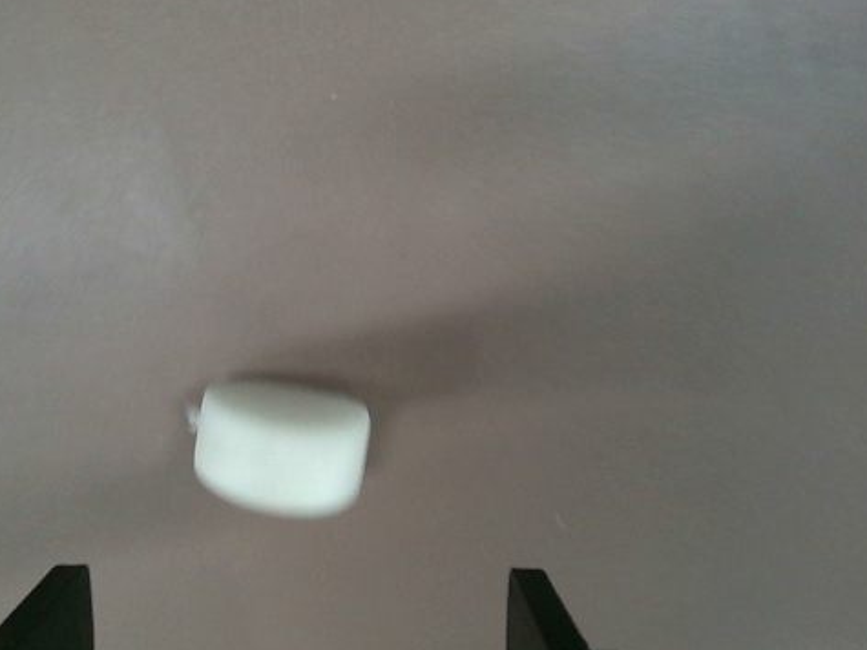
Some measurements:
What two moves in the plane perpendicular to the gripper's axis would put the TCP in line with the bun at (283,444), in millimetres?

10 millimetres left, then 20 millimetres up

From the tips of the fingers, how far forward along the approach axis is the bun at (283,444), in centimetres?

7.9 centimetres

